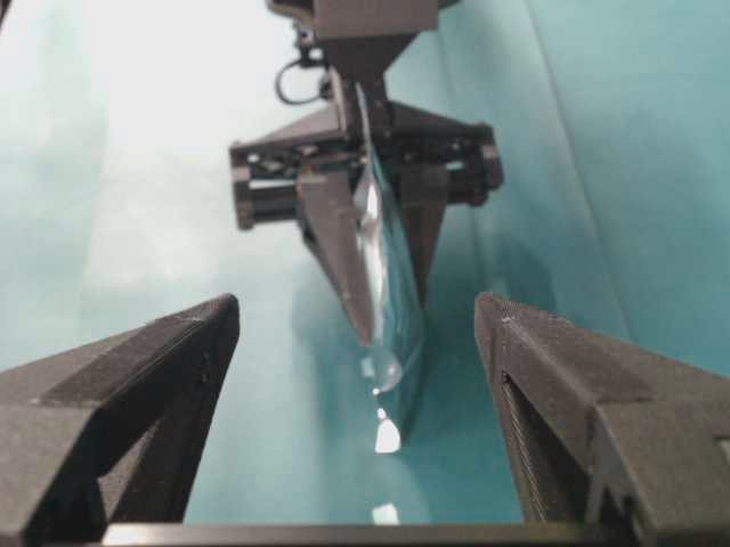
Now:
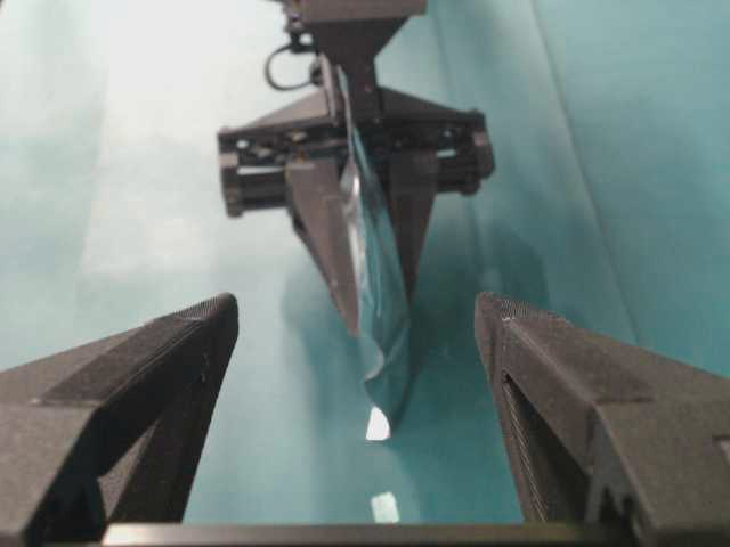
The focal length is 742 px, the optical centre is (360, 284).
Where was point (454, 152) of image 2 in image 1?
[463, 164]
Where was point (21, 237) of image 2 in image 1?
[24, 248]
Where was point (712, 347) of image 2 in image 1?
[718, 355]
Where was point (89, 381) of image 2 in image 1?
on the gripper
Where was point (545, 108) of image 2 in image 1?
[547, 123]
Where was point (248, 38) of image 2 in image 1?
[251, 54]
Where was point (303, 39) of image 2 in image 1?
[313, 54]
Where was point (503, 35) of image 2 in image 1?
[504, 52]
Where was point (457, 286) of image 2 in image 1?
[464, 296]
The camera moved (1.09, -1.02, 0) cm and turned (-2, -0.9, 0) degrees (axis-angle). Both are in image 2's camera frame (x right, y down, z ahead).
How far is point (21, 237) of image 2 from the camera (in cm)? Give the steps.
In image 1: (24, 248)
Lens distortion: small
Without the rotation = (24, 248) rotated by (2, 0.9, 0) degrees = (37, 222)
Shift in x = 37 - 21 = 16 px
Pixels from centre = 37 - 360 = -323 px
Depth = (focal length * move right - pixels from centre * move ahead) / shift = (742 * 1.09 - (-323) * 0) / 16 = (808.78 - 0) / 16 = 808.78 / 16 = 50.5 cm
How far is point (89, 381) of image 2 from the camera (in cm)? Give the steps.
In image 1: it moves with the camera, so can't triangulate
Depth ~ 10.2 cm
